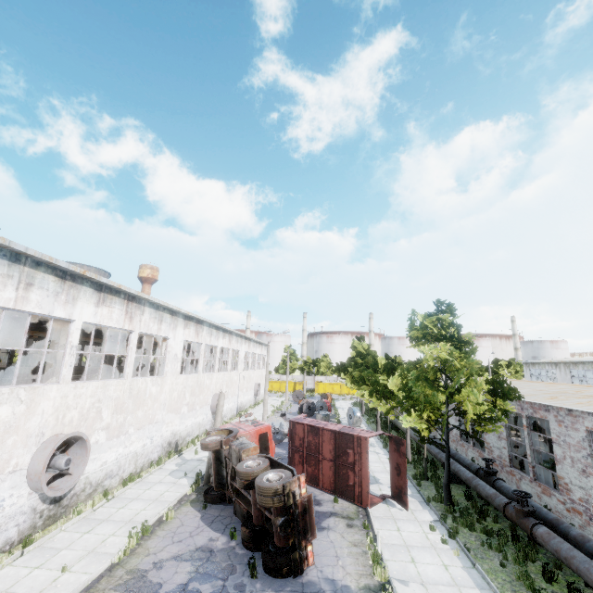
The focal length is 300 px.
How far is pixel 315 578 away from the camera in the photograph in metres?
9.22

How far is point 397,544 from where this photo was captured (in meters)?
11.1

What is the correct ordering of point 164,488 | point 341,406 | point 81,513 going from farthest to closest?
point 341,406 → point 164,488 → point 81,513

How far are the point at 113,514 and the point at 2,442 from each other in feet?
18.4

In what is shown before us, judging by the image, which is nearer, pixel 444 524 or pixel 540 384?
pixel 444 524

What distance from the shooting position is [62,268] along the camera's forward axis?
1177 centimetres

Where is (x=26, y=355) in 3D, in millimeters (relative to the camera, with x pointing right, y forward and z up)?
(-23699, 26016, -5162)

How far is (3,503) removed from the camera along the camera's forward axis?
32.4ft

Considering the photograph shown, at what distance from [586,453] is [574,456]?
71 cm

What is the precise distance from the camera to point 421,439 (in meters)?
14.0

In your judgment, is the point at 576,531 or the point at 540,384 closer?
the point at 576,531

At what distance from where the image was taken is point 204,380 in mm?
26531

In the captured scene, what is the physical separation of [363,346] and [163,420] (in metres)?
38.7

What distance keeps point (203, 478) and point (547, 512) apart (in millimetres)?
15945

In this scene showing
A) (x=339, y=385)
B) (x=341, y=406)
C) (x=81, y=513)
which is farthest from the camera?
(x=339, y=385)

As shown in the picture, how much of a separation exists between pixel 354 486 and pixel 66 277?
16.0 metres

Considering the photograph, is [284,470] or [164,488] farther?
[164,488]

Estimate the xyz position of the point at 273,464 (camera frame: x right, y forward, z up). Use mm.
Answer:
(-890, 11625, -6594)

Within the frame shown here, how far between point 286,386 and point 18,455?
43.3m

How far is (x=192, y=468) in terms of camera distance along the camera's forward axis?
18.4 metres

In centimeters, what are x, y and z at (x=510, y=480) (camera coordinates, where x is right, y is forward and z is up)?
(1215, 1680, -1042)

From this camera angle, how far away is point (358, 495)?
14203 mm

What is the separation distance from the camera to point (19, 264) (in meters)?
10.3
